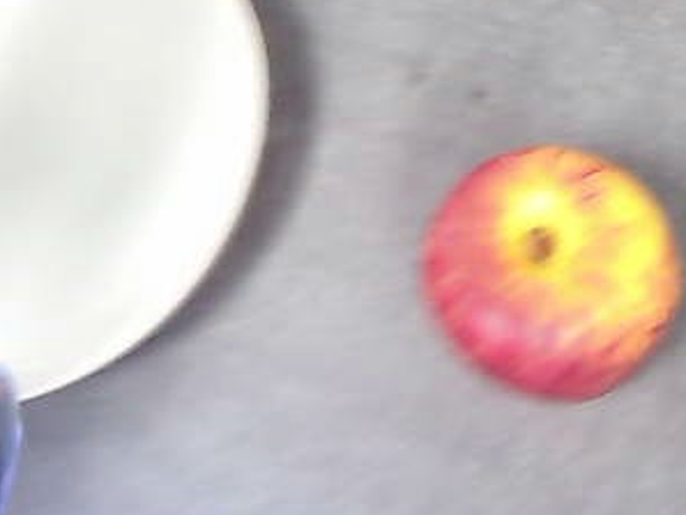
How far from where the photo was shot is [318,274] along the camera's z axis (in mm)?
361

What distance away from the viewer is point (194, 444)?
0.357 metres

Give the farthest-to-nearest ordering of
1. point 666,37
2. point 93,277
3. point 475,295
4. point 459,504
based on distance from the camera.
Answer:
point 93,277, point 666,37, point 459,504, point 475,295

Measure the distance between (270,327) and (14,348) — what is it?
0.318 feet

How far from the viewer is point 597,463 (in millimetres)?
318

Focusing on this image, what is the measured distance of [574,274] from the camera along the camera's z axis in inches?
10.70

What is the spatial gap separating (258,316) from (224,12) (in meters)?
0.119

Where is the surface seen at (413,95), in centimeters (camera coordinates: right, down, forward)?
(2.5, -5.8, 36.9)

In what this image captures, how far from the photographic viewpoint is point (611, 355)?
0.275 m

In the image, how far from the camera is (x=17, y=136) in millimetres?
413

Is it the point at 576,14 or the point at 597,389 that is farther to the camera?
the point at 576,14

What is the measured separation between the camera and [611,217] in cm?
27.2

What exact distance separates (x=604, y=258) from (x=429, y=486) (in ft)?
0.337

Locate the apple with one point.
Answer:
(553, 270)

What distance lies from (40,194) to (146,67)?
0.063 metres

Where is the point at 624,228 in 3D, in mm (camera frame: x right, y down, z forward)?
(74, -8, 271)

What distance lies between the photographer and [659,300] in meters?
0.275

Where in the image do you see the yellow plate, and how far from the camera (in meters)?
(17,145), 0.412 meters

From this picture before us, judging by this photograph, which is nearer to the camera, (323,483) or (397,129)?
(323,483)
